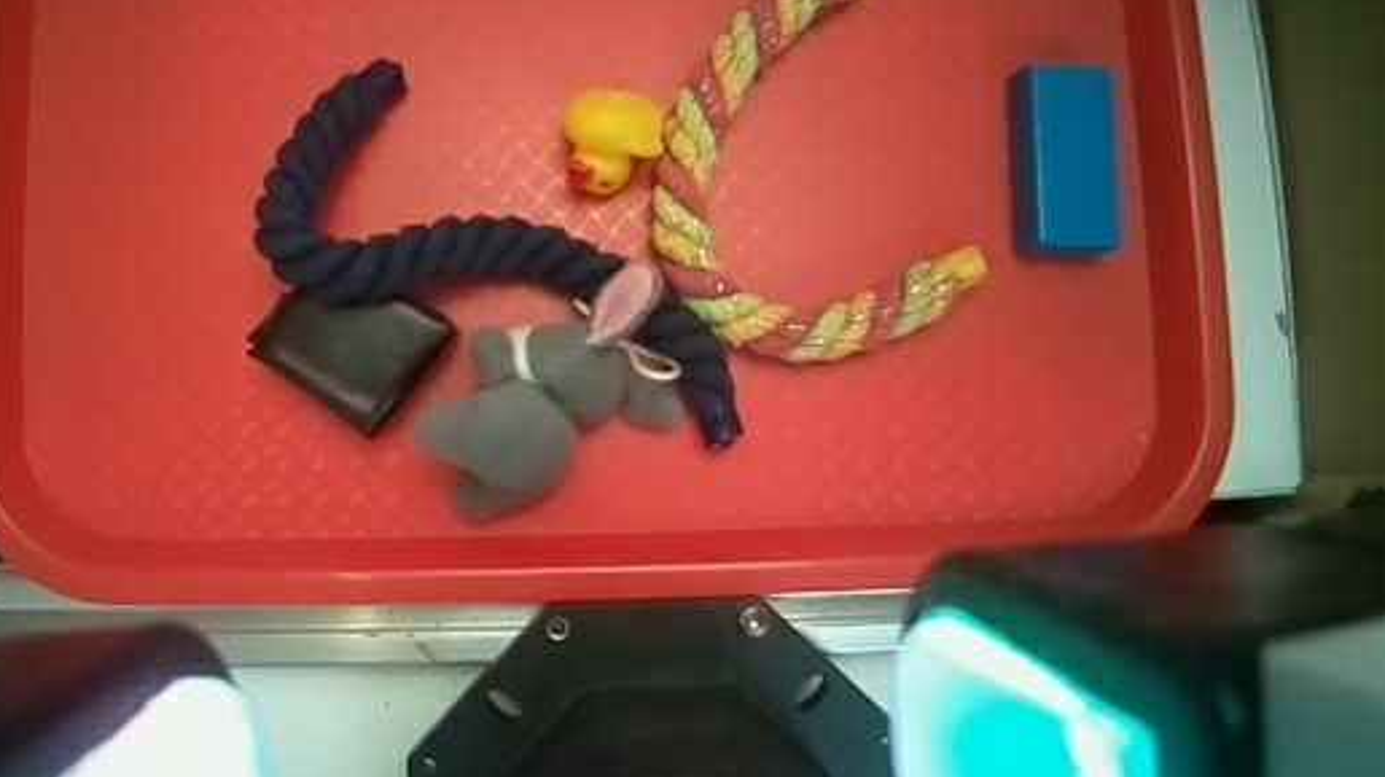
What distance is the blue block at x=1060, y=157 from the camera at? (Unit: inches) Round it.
11in.
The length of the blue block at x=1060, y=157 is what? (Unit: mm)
65mm.
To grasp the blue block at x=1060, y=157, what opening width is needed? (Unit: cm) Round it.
3cm.
